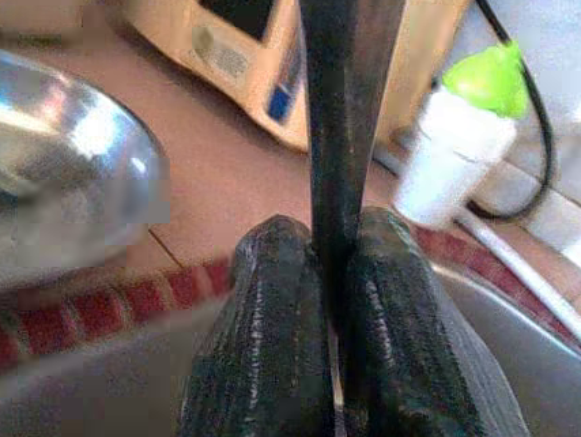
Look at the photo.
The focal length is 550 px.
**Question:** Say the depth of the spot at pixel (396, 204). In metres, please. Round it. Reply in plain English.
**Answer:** The z-distance from the camera to the spot at pixel (396, 204) is 0.35m.

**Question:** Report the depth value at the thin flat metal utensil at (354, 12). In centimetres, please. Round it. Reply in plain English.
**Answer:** The estimated depth of the thin flat metal utensil at (354, 12) from the camera is 6cm.

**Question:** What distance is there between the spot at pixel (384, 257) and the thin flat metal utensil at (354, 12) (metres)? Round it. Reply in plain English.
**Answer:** The 3D distance between the spot at pixel (384, 257) and the thin flat metal utensil at (354, 12) comes to 0.03m.

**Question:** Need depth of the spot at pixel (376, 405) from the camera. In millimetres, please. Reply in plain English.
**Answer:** The range from the camera to the spot at pixel (376, 405) is 62mm.

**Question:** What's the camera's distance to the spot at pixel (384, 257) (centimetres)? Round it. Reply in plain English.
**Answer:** Measured from the camera, the spot at pixel (384, 257) is 8cm away.

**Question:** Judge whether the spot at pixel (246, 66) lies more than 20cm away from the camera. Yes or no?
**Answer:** Yes.

